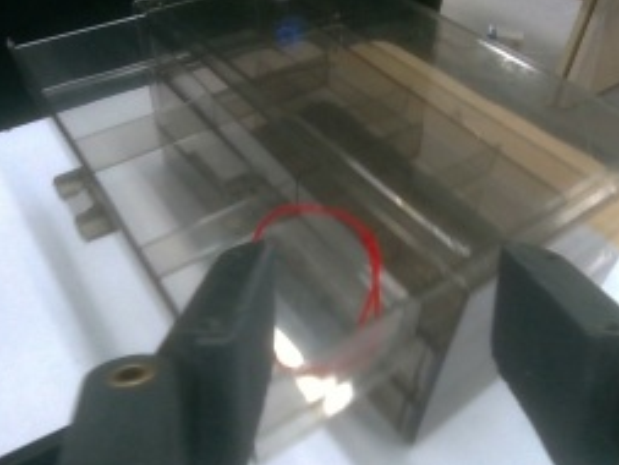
<question>the spot at pixel column 81, row 201 further than 50 cm from cam
(Y/N)</question>
<answer>N</answer>
<question>Need depth of the spot at pixel column 81, row 321 from the camera. Use centimeters.</question>
<answer>That's 26.5 cm.</answer>
<question>Is the spot at pixel column 392, row 28 located more distant from the camera compared to the spot at pixel column 35, row 360? (Y/N)</question>
<answer>Y</answer>
<question>What is the depth value of the spot at pixel column 314, row 94? Use centimeters.</question>
<answer>Close to 35.8 cm.</answer>
<question>What distance separates the spot at pixel column 495, row 265 from the camera? Use centimeters.</question>
<answer>I'd estimate 15.5 cm.</answer>
<question>What depth does the camera see the spot at pixel column 358, row 378 at? Use centimeters.</question>
<answer>About 16.1 cm.</answer>
